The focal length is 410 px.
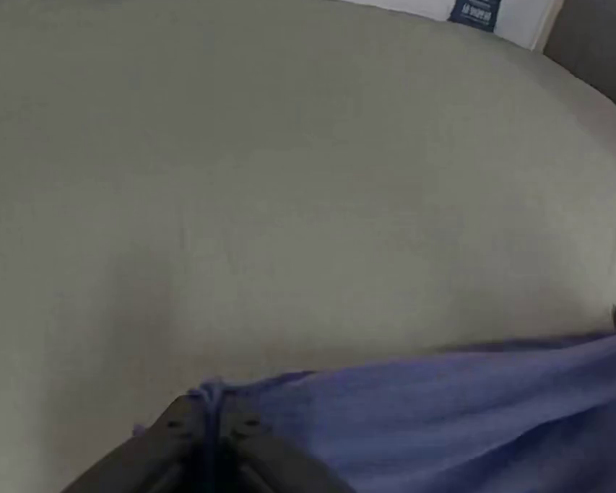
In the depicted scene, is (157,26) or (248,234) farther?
(157,26)

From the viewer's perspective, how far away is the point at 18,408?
0.19 meters

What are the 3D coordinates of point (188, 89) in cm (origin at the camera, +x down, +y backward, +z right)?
(-19.3, -46.0, -14.1)

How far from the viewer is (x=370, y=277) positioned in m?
0.34

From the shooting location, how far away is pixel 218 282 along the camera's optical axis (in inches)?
11.63

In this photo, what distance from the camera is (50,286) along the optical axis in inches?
9.88

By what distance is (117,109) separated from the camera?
403 mm

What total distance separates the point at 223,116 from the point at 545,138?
0.56 m

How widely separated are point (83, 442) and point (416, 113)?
0.55 m

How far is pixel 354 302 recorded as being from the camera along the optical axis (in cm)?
31.9

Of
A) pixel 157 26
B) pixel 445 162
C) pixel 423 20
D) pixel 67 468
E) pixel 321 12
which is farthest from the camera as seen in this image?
pixel 423 20

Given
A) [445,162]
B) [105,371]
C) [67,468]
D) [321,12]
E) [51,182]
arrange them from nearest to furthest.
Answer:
[67,468] → [105,371] → [51,182] → [445,162] → [321,12]

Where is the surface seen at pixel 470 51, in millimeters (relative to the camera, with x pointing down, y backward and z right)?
(-453, -881, 411)

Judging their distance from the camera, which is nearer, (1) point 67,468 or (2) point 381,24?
(1) point 67,468

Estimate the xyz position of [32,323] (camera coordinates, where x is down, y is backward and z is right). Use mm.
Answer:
(55, -230, -182)

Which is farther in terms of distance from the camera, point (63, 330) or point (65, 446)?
point (63, 330)

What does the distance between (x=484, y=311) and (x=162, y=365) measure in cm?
27.4

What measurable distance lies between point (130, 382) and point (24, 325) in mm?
86

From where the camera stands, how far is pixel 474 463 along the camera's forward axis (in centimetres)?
23.4

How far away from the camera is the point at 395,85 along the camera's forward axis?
613 mm

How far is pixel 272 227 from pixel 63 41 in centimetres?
47.6

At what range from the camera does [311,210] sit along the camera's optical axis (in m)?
0.37

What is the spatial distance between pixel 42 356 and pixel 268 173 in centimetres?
25.8
